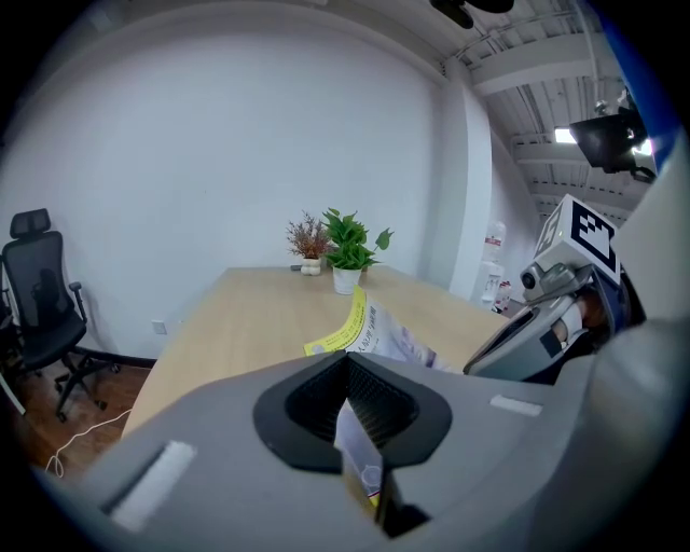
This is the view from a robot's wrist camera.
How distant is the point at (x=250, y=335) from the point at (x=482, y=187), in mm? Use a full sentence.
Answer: The segment joining the point at (x=482, y=187) and the point at (x=250, y=335) has a length of 1899 millimeters.
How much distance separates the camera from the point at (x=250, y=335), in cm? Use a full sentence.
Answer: Along the camera's viewing axis, the point at (x=250, y=335) is 31.6 centimeters out.
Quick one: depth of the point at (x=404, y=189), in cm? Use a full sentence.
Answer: Seen from the camera, the point at (x=404, y=189) lies at a depth of 108.9 centimeters.
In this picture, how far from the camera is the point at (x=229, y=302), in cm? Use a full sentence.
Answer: The distance between the lens and the point at (x=229, y=302) is 43.9 centimeters.
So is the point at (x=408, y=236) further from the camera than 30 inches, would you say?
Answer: Yes
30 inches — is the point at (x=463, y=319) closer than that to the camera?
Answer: Yes
